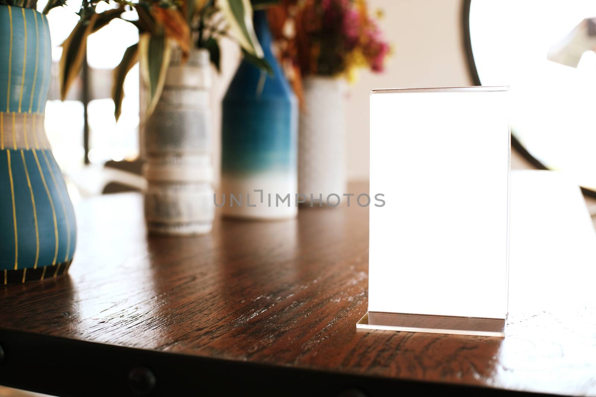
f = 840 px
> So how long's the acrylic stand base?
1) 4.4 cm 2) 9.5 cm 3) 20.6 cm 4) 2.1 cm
2
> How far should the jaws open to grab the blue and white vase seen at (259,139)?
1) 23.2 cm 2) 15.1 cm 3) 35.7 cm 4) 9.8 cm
4
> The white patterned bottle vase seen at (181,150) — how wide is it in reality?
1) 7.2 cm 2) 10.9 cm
1
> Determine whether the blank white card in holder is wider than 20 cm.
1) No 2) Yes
1
